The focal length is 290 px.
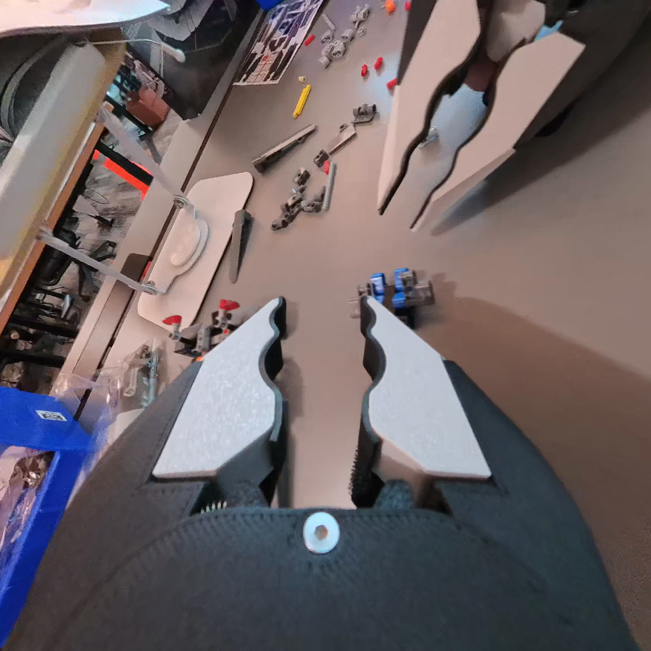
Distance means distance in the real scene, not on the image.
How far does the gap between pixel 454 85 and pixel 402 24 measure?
22.5 centimetres

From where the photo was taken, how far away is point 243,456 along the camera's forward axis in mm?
65

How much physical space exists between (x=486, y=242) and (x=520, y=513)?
0.565 ft

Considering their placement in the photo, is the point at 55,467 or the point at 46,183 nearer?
the point at 46,183

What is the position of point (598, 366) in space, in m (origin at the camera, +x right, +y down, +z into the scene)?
(0.129, 0.019, 0.139)

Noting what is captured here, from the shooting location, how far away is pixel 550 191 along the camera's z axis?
175 mm

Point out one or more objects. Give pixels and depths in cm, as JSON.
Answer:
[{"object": "long grey beam", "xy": [283, 148], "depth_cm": 34.4}, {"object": "sticker sheet", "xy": [284, 39], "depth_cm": 45.1}, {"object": "yellow axle", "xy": [301, 101], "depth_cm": 36.1}, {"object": "dark wedge panel", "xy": [239, 242], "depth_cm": 33.0}]

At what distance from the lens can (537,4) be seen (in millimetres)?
138

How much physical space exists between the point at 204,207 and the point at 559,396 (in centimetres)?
45.1

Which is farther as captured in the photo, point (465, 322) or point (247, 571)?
point (465, 322)

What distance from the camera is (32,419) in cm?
38.2

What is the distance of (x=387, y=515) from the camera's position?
0.051 m

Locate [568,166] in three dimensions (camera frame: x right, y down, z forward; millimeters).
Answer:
(143, -94, 174)

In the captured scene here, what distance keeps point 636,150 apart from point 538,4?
9.0 cm

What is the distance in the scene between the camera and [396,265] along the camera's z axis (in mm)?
218

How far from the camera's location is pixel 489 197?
195 mm

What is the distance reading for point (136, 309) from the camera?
1.487ft

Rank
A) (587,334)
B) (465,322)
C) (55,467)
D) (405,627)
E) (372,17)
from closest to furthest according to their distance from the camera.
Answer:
(405,627) < (587,334) < (465,322) < (55,467) < (372,17)
